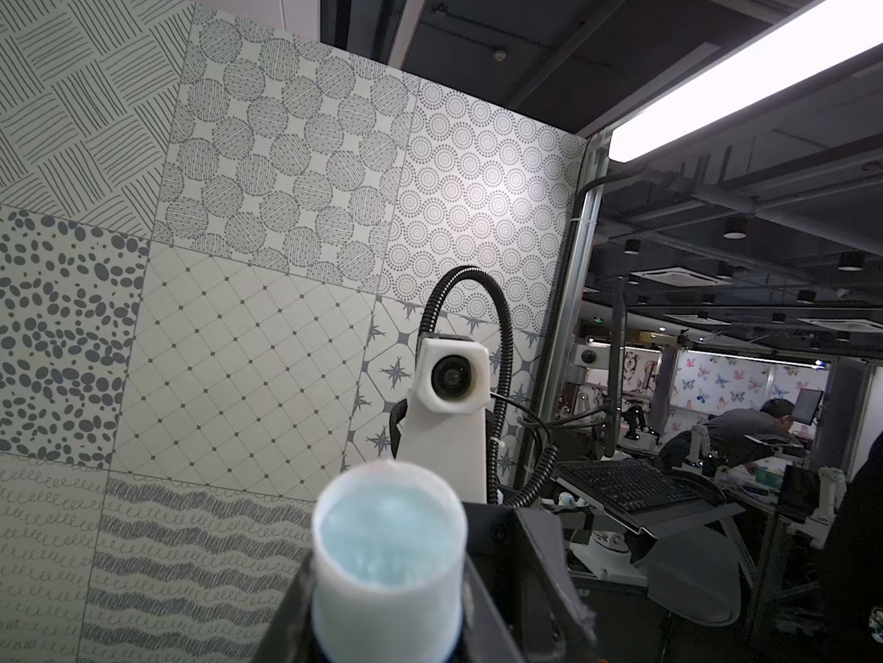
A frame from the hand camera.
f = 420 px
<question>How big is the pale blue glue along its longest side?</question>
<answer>~0.8 inches.</answer>
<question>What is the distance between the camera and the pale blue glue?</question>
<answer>~2.7 inches.</answer>
